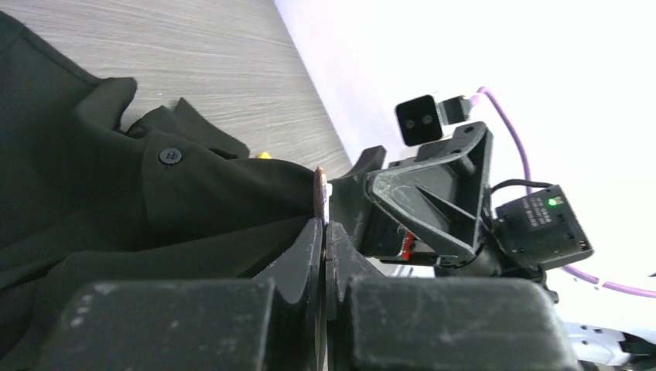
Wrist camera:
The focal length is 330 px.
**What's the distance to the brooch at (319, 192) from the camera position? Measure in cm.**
16.4 centimeters

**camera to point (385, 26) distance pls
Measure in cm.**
70.2 centimeters

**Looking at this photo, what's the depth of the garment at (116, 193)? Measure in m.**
0.281 meters

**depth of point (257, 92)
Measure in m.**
0.575 meters

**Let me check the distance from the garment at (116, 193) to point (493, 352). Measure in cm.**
31.7 centimeters

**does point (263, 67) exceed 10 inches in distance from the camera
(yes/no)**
yes

